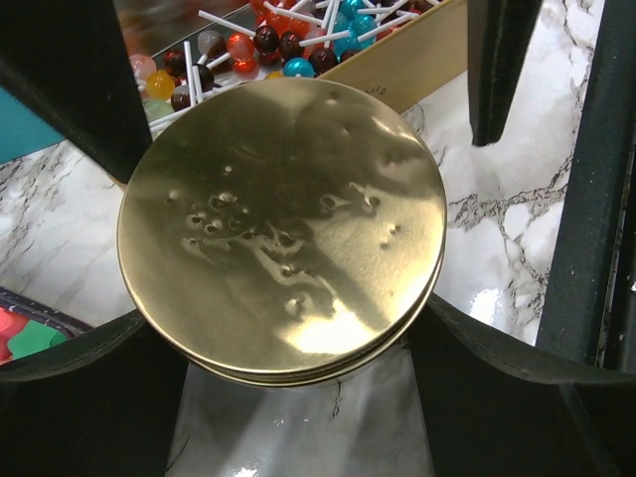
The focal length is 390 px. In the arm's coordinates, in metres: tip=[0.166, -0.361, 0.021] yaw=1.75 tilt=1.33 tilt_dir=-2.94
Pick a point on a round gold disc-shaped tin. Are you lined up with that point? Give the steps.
Round gold disc-shaped tin: pixel (281, 231)
Where the gripper would land if lowered vertically: (304, 292)
Gap right in the picture ≈ 0.002 m
Gap up in the picture ≈ -0.004 m
Picture right, in the arm's axes = (cos(yaw), sin(yaw)) = (cos(1.75), sin(1.75)) = (-0.178, 0.984)
Picture up, in the arm's axes = (-sin(yaw), cos(yaw)) = (-0.984, -0.178)
Move = gap right × picture right + gap up × picture up = 0.002 × (-0.178, 0.984) + (-0.004) × (-0.984, -0.178) = (0.004, 0.003) m
Goal = tip + move = (0.166, -0.361) + (0.004, 0.003) = (0.170, -0.358) m
Length of the move = √(0.004² + 0.003²) = 0.005 m
Lined up (within 0.02 m)? 0.005 < 0.02, so yes
